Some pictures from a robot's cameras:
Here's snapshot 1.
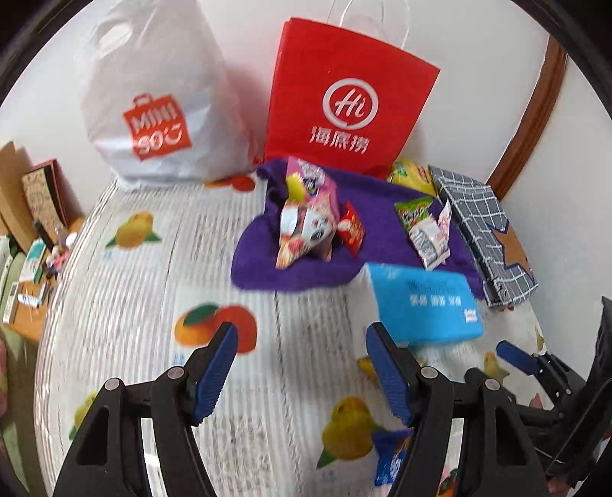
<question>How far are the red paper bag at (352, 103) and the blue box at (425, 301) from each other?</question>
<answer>0.289 m.</answer>
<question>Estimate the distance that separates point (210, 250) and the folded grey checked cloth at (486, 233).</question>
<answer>0.551 m.</answer>
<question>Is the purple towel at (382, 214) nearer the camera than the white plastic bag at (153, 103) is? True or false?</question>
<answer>False.</answer>
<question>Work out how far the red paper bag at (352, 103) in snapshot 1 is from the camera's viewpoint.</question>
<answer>0.280 m.</answer>
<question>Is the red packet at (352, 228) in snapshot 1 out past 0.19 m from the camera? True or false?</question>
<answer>True.</answer>
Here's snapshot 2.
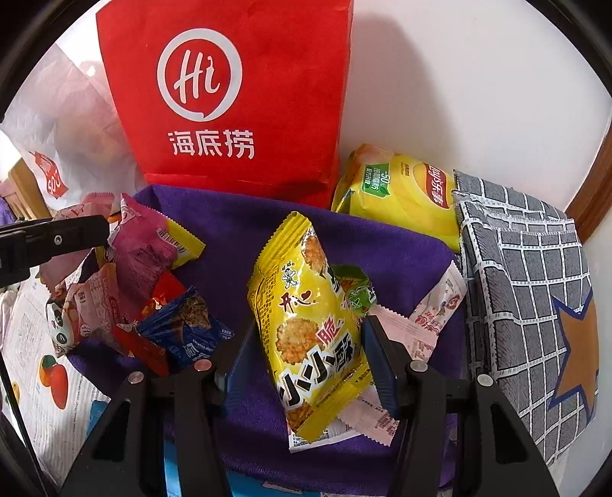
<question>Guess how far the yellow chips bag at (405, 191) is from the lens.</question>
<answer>0.214 m.</answer>
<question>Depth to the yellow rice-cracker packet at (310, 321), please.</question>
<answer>0.089 m.</answer>
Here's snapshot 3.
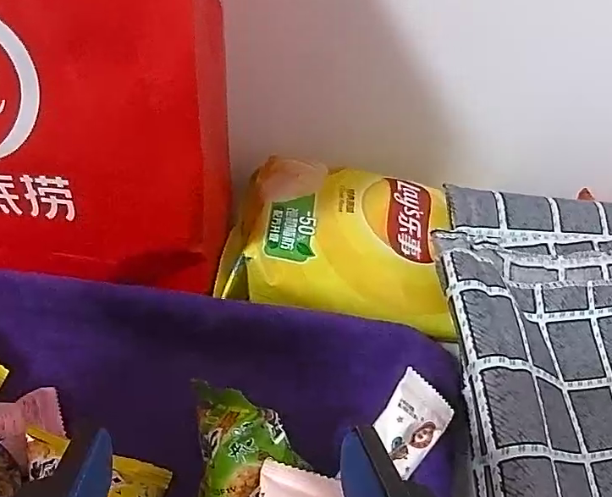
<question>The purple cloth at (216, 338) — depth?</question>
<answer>0.269 m.</answer>
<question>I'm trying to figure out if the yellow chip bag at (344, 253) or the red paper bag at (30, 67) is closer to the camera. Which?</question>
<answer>The red paper bag.</answer>
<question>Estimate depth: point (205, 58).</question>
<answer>0.204 m.</answer>
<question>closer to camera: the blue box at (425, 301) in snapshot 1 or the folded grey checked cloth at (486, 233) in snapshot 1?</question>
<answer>The blue box.</answer>
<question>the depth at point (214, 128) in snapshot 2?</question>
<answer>0.162 m.</answer>
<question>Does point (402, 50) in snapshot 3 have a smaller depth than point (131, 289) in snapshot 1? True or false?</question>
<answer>False.</answer>
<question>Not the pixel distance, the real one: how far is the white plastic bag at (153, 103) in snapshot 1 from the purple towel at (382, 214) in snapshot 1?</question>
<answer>0.387 m.</answer>
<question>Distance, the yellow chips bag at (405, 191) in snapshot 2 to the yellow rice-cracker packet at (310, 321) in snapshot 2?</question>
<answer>0.182 m.</answer>
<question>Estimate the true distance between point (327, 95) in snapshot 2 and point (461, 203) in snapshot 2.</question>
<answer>0.150 m.</answer>
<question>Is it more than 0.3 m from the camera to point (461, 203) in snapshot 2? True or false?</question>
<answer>False.</answer>
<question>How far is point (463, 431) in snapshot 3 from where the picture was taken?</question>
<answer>0.243 m.</answer>
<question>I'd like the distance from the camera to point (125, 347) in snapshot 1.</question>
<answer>0.175 m.</answer>
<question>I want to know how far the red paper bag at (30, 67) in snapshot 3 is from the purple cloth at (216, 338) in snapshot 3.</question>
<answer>0.164 m.</answer>
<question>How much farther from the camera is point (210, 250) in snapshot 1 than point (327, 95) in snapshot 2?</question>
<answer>0.138 m.</answer>
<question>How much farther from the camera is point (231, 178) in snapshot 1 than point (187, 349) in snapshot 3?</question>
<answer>0.087 m.</answer>
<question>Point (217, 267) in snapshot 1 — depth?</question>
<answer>0.254 m.</answer>
